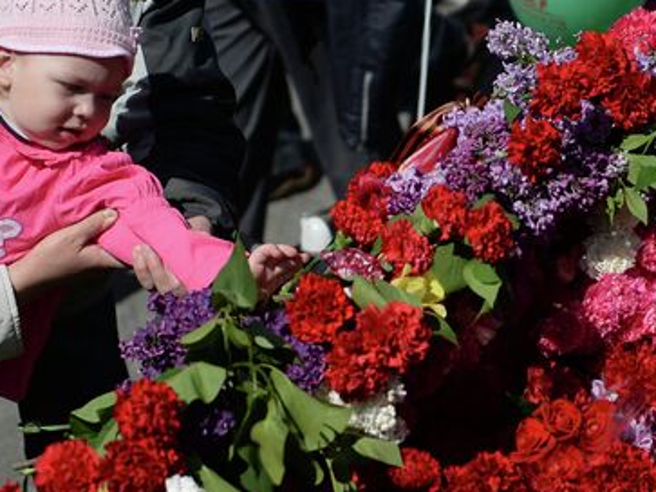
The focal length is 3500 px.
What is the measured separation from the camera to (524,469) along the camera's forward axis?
4.85 meters

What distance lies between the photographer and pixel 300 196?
35.9ft

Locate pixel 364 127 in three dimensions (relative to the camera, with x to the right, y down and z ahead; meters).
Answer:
(0.10, -0.32, 9.41)

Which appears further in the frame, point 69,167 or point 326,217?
point 326,217

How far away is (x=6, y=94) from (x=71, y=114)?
0.49 feet

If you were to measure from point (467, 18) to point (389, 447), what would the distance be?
714 cm

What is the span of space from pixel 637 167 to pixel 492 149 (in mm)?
206

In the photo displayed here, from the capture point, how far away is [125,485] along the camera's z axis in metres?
3.88

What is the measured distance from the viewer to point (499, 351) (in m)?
5.16

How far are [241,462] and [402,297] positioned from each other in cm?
45

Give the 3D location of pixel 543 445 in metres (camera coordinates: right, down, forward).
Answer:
(0.30, 0.28, 4.92)

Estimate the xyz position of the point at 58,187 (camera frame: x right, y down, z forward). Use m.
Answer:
(-0.38, -0.08, 4.99)

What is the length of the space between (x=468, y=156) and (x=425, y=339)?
62 centimetres

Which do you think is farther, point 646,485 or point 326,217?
point 326,217

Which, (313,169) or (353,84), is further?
(313,169)

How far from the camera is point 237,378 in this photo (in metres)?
4.22

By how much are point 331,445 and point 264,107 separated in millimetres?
5055

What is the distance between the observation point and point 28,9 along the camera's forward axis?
15.9 ft

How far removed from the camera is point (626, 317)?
5138mm

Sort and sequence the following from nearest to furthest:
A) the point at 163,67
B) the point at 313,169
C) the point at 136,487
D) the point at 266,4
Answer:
the point at 136,487 < the point at 163,67 < the point at 266,4 < the point at 313,169

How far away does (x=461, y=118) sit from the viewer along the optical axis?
505 cm

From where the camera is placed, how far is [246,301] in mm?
4242

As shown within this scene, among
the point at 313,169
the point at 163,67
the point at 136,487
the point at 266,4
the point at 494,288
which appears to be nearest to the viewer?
the point at 136,487
